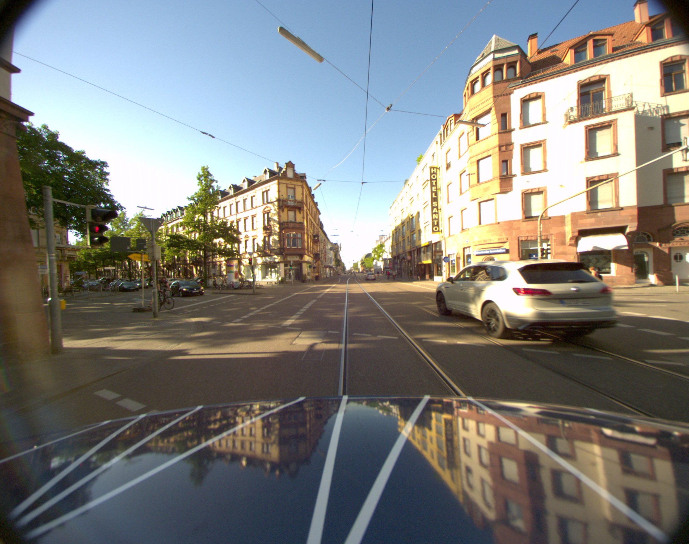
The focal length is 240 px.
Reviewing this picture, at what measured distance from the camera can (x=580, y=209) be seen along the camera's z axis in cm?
1656

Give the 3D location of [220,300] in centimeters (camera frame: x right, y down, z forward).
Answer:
(-906, 183, 1747)

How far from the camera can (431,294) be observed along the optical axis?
16.5 metres

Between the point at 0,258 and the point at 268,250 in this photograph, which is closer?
the point at 0,258

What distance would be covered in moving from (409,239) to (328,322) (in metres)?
39.0

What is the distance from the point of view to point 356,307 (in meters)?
11.3

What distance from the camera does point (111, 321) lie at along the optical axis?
10252mm

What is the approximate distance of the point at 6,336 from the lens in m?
4.28

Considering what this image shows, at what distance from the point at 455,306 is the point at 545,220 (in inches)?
660

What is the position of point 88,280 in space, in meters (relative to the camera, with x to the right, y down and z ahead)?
(-26.90, 0.62, 25.32)

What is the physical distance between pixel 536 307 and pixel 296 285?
32335 millimetres

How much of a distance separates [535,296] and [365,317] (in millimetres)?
5455

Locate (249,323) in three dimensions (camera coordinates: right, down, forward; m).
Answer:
(-3.46, 1.76, 8.68)

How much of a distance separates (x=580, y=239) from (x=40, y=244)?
25.7 metres

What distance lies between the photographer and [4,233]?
4.38m

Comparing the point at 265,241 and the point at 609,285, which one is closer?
the point at 609,285

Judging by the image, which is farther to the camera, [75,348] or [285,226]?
[285,226]

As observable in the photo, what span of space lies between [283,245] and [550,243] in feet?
103

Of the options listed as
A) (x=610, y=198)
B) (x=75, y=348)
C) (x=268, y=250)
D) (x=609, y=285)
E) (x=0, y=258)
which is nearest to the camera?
(x=609, y=285)

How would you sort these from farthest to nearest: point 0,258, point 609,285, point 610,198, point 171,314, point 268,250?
point 268,250 > point 610,198 > point 171,314 > point 0,258 > point 609,285

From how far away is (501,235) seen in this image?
19165 millimetres

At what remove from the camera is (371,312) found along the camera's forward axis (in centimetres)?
996

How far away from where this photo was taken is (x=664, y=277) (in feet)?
51.1
